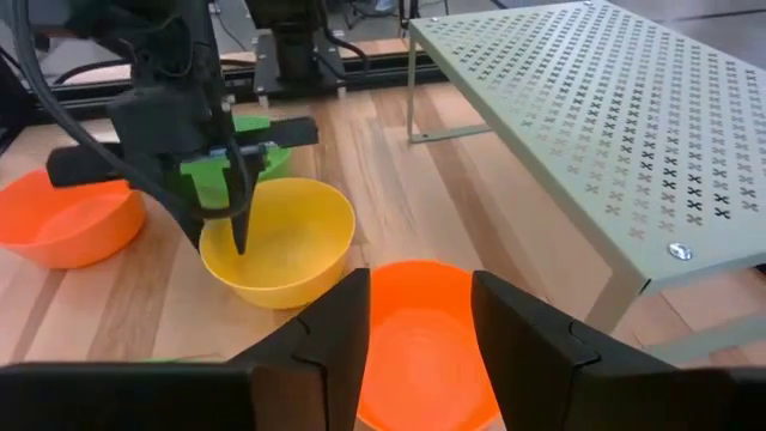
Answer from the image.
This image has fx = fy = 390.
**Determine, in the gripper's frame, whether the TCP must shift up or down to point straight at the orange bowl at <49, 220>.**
down

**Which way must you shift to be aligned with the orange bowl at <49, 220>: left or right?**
left

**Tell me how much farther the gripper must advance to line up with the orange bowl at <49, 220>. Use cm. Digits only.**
24.8

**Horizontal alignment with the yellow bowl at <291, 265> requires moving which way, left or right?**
left

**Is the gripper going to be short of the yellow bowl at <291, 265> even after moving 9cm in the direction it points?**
Yes

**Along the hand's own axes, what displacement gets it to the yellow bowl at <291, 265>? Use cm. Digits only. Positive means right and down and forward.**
[-9.4, 10.0, 20.2]

